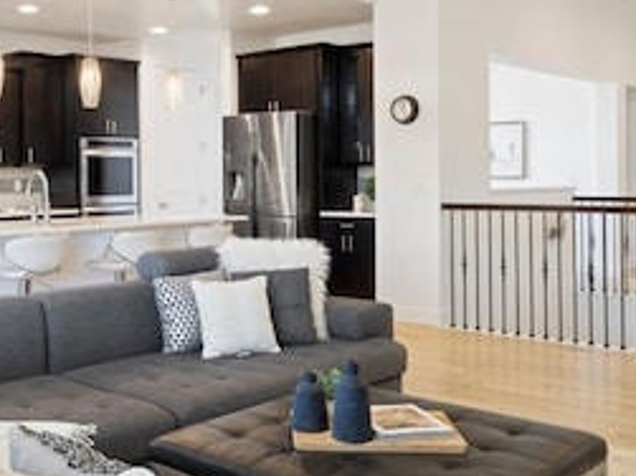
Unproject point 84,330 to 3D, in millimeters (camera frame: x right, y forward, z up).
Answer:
(-987, 3461, -388)

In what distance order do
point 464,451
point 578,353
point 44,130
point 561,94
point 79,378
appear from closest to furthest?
point 464,451, point 79,378, point 578,353, point 44,130, point 561,94

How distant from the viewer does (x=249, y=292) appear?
12.4 feet

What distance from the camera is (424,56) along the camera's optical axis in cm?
652

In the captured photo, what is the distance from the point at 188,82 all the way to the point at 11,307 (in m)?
5.61

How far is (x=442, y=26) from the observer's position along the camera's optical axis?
256 inches

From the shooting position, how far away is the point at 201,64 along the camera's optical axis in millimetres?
8473

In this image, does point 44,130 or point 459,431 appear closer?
point 459,431

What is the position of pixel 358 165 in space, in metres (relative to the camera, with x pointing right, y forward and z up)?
(0.36, 8.26, 0.72)

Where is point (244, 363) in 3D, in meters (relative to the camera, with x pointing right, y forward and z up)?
(-0.32, 3.55, -0.52)

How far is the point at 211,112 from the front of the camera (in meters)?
8.52

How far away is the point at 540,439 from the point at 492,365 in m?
2.56

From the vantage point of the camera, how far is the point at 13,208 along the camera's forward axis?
7.86 meters

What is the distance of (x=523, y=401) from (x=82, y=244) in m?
2.98

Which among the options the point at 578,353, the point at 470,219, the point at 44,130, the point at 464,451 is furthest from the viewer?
the point at 44,130

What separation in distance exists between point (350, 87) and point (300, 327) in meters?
4.55

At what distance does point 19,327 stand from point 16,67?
17.2 ft

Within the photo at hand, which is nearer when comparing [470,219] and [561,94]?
[470,219]

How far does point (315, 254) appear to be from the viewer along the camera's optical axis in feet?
13.7

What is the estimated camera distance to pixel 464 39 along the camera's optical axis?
677 cm

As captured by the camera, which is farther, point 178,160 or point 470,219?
point 178,160

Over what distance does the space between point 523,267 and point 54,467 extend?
6.51 meters

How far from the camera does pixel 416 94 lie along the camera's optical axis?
658 centimetres
